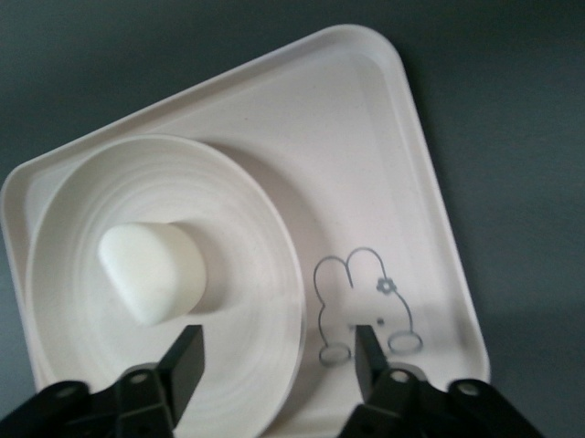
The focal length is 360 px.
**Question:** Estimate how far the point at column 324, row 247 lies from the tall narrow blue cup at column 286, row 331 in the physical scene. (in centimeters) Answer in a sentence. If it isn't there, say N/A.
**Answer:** N/A

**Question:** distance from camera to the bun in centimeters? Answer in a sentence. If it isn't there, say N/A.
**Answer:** Looking through the camera, the bun is about 19.2 cm away.

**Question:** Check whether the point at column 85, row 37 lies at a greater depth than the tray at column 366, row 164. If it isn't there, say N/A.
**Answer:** yes

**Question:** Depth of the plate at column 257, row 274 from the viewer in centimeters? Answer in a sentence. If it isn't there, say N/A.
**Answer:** The estimated depth of the plate at column 257, row 274 from the camera is 21.6 cm.

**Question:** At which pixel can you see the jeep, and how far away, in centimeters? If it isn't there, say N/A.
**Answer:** N/A

